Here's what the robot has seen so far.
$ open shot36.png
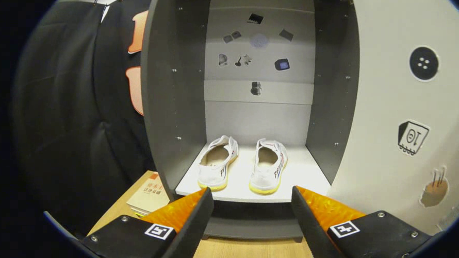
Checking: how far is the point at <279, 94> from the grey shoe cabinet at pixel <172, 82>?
31.7 cm
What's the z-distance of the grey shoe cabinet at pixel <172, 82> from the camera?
29.9 cm
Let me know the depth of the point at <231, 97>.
50.8 cm
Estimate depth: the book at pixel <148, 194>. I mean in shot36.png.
52.8 cm
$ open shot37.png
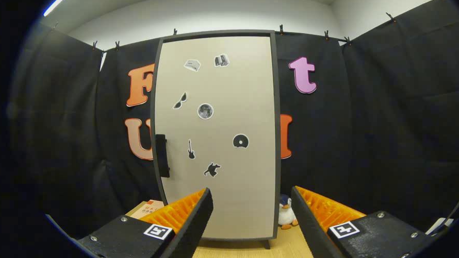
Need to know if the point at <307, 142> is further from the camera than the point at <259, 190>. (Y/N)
Y
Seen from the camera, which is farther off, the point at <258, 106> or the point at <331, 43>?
the point at <331, 43>
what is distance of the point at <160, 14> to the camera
111.2 cm
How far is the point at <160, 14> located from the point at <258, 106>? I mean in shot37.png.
150.2 cm
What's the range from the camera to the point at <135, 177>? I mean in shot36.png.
89.0 cm
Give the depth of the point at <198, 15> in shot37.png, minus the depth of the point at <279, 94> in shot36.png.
64.7 cm
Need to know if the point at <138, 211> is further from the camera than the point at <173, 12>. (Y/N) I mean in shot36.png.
Y
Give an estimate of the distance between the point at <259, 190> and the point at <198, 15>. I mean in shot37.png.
153.6 cm
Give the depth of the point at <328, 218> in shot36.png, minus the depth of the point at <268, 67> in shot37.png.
-36.9 cm
